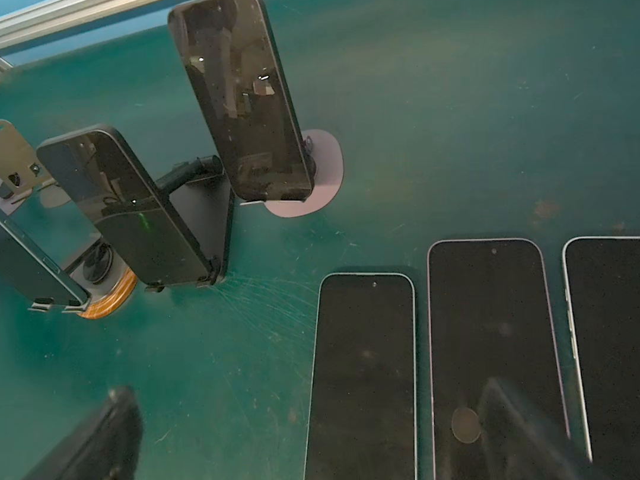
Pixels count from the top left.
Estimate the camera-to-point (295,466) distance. Approximately 290 mm.
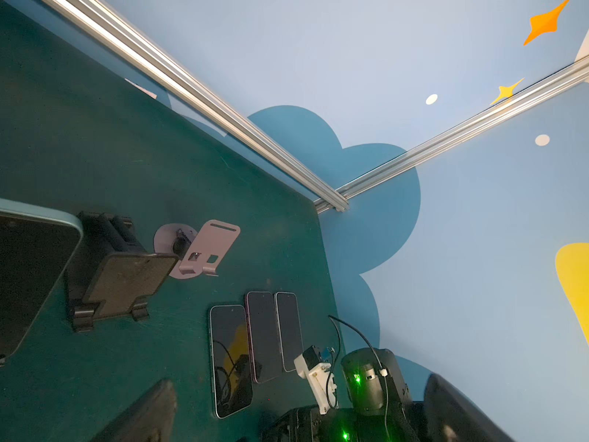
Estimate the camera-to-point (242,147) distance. Approximately 582 mm.
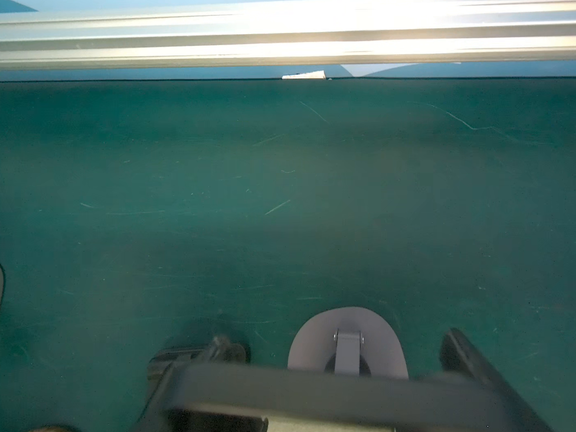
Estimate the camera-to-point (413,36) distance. Approximately 175 mm.
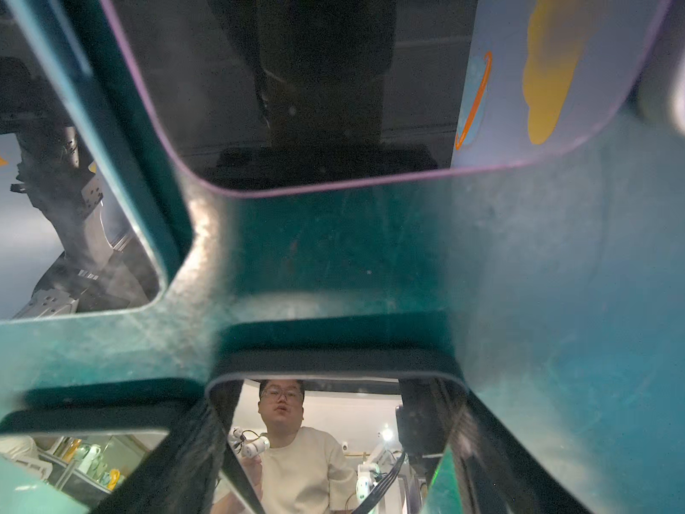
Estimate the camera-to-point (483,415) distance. Approximately 79 mm.
